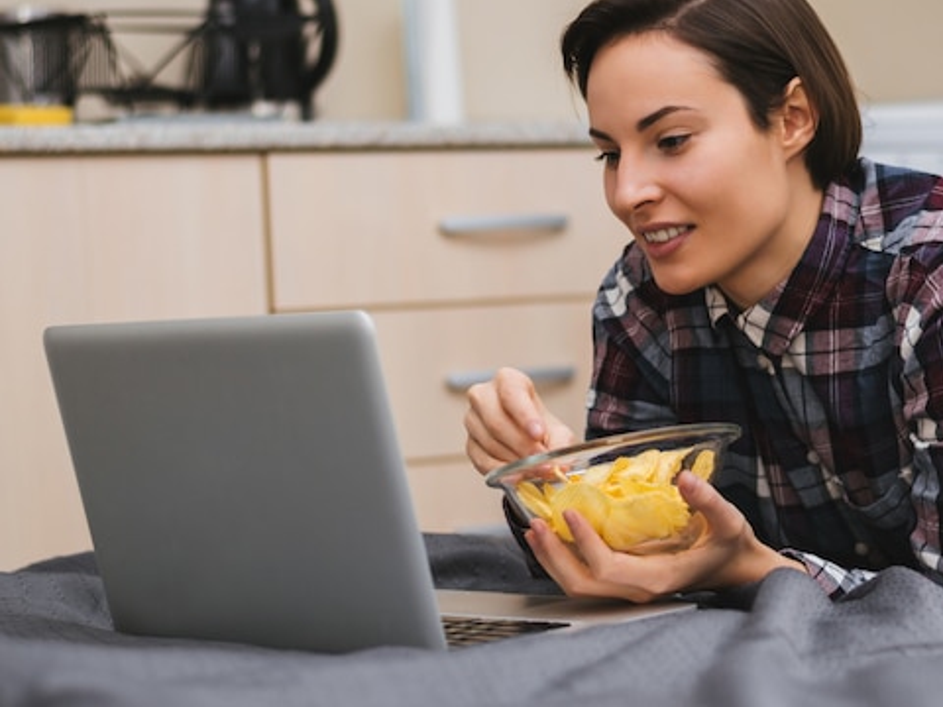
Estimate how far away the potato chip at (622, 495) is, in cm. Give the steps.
Edges: (517, 493), (689, 453)
Real size: about 11.9 cm
Size in pixels = sqrt((689 - 517)^2 + (493 - 453)^2) = 177 px
Focal length: about 1700 px
Distance from the camera = focal length * real size / size in pixels = 1700 * 11.9 / 177 = 114.3 cm
